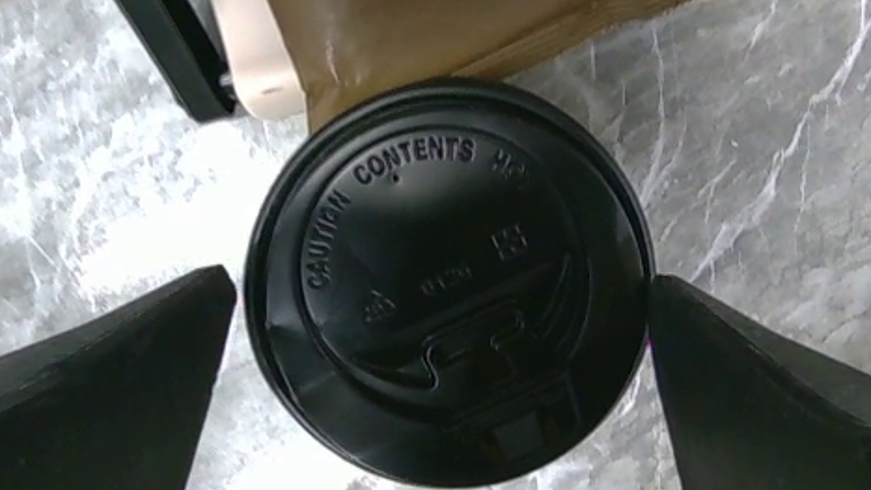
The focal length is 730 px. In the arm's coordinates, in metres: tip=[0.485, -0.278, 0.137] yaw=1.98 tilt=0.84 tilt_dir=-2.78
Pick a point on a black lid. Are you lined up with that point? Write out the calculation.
Black lid: at (450, 272)
Going straight down, the gripper lands at: (436, 284)
Offset right in the picture ~ 0.003 m
Offset up in the picture ~ 0.002 m
Picture right, in the arm's axes = (cos(yaw), sin(yaw)) = (cos(1.98), sin(1.98)) = (-0.398, 0.917)
Picture up, in the arm's axes = (-sin(yaw), cos(yaw)) = (-0.917, -0.398)
Move = offset right * picture right + offset up * picture up = 0.003 * (-0.398, 0.917) + 0.002 * (-0.917, -0.398) = (-0.003, 0.002) m
New position = tip + move = (0.485, -0.278) + (-0.003, 0.002) = (0.482, -0.276) m
Distance to move = sqrt((-0.003)**2 + 0.002**2) = 0.004 m
Lined up (within 0.02 m)? 0.004 < 0.02, so yes
